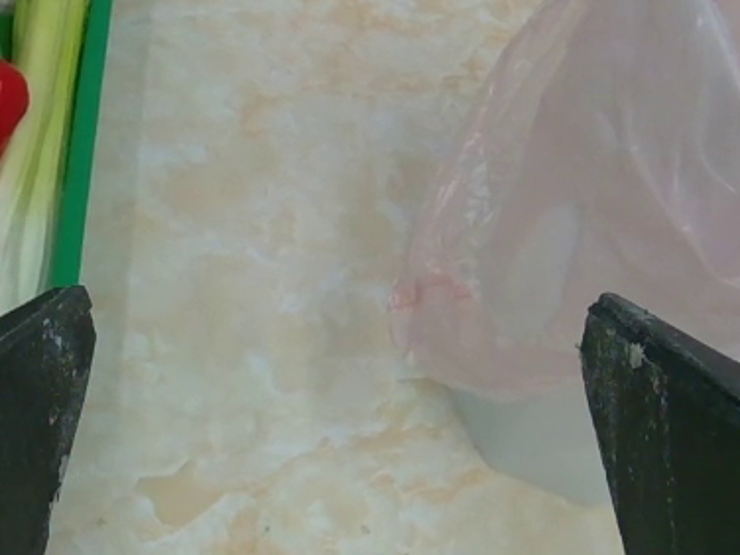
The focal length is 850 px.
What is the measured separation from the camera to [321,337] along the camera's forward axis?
47.3 centimetres

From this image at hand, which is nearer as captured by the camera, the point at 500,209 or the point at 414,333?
the point at 500,209

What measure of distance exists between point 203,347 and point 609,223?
0.244 m

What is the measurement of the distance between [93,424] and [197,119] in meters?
0.198

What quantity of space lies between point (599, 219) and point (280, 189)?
0.262m

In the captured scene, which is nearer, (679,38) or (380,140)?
(679,38)

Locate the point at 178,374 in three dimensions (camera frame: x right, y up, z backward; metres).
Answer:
(-0.099, -0.050, -0.439)

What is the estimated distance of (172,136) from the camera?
503 mm

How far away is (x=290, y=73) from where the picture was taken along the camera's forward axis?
55.2 centimetres

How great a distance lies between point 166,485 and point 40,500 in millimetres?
299

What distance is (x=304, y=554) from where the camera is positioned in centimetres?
41.9

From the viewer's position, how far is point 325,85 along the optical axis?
55.7cm

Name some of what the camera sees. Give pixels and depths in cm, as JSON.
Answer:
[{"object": "green tray", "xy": [87, 67], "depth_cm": 44.0}]

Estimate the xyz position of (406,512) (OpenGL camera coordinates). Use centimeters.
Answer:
(1.8, -11.8, -44.4)

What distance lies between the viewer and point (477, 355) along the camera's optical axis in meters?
0.344

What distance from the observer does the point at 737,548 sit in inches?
3.82

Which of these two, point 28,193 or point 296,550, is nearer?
point 28,193

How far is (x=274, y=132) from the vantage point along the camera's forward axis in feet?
1.727
